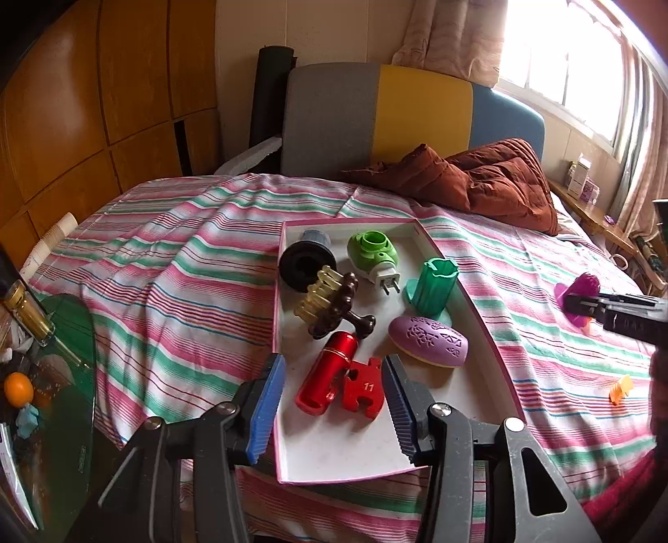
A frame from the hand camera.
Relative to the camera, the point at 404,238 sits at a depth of 352 millimetres.
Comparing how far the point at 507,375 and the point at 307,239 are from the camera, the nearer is the point at 507,375.
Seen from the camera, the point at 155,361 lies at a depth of 194 millimetres.
